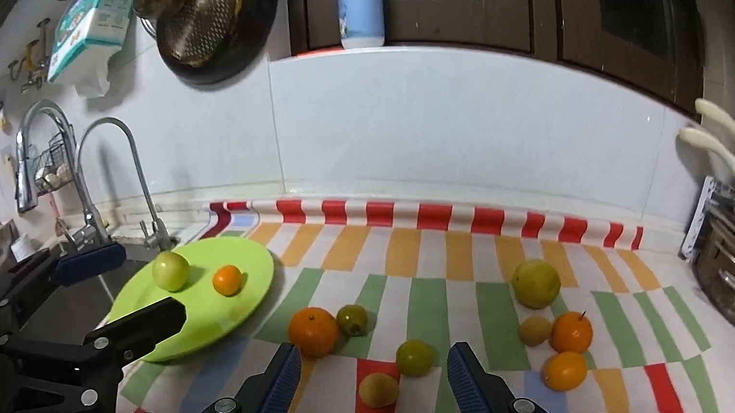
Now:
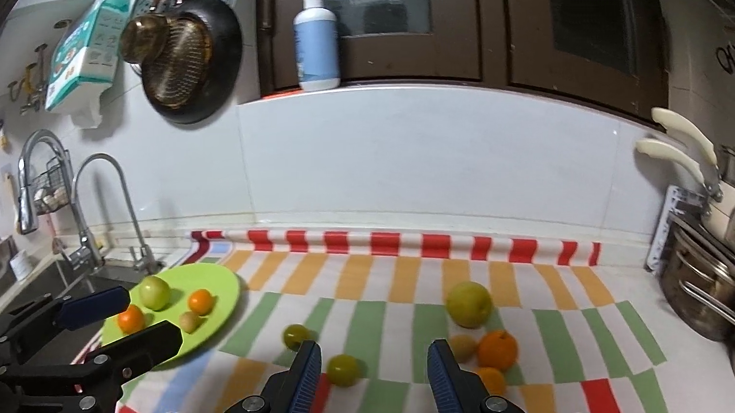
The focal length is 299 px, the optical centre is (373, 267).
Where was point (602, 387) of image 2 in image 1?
[661, 372]
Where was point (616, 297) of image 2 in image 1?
[662, 282]
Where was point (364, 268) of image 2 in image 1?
[412, 242]
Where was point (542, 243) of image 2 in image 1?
[591, 224]
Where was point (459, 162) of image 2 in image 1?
[514, 133]
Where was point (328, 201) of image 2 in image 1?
[370, 169]
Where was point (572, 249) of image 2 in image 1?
[619, 231]
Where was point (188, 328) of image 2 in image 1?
[215, 308]
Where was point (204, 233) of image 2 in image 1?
[225, 205]
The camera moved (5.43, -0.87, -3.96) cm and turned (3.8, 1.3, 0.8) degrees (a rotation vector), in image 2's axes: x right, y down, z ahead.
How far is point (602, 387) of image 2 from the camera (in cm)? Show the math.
In image 1: (661, 372)
Lens distortion: too large to triangulate
Depth ~ 21.4 cm
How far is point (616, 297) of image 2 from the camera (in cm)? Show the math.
In image 1: (662, 282)
Lens distortion: too large to triangulate
Depth ~ 30.9 cm
